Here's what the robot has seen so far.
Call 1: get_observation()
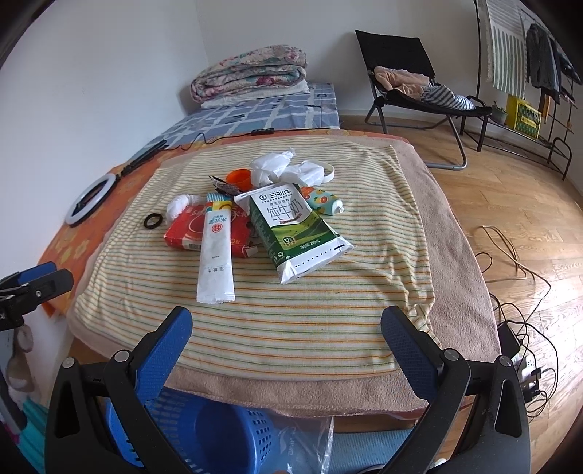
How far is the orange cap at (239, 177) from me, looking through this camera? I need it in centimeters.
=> Roughly 39.0 cm from the viewpoint.
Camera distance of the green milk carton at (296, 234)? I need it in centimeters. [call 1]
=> Close to 25.3 cm.
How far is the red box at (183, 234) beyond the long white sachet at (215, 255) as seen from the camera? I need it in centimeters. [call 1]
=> Just about 4.5 cm.
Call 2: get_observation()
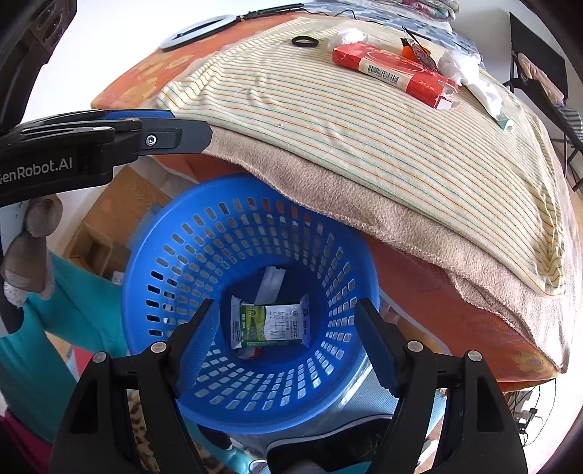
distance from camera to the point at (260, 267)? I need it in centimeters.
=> Somewhere near 43.0 cm.
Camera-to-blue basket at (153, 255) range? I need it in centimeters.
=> 22.5 cm, roughly.
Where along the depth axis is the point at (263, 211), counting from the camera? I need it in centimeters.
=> Its depth is about 27.0 cm.
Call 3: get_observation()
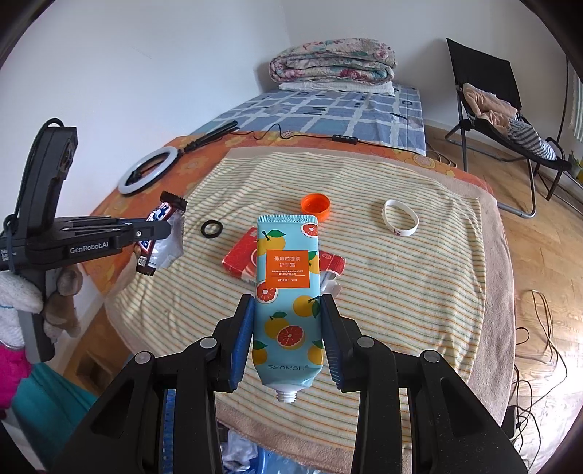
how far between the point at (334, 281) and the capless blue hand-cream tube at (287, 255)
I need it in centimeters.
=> Just about 17.3 cm.
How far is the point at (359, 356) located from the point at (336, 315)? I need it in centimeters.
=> Best guess: 2.7 cm.
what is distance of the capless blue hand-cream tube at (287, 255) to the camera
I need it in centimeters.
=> About 12.1 cm.
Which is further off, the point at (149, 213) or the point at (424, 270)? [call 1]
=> The point at (149, 213) lies farther out.
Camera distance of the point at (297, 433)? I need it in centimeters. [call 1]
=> That's 33.8 cm.
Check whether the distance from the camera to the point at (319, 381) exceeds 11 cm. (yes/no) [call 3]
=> Yes.
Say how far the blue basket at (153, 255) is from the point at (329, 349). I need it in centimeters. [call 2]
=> Around 23.1 cm.
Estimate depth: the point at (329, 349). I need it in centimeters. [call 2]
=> Somewhere near 23.7 cm.
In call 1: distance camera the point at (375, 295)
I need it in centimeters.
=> Estimated at 22.1 cm.
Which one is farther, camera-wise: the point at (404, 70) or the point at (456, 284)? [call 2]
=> The point at (404, 70), it's more distant.
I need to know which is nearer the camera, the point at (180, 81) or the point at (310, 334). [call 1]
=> Closer: the point at (310, 334)
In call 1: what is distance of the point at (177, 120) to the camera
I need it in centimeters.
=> Roughly 118.0 cm.
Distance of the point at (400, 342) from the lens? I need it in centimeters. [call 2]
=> Maybe 7.4 cm.
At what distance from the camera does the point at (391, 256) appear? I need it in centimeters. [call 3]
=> Estimated at 28.6 cm.
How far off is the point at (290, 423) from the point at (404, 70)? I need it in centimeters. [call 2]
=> Close to 35.3 cm.
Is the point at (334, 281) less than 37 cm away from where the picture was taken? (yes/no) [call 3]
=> Yes.
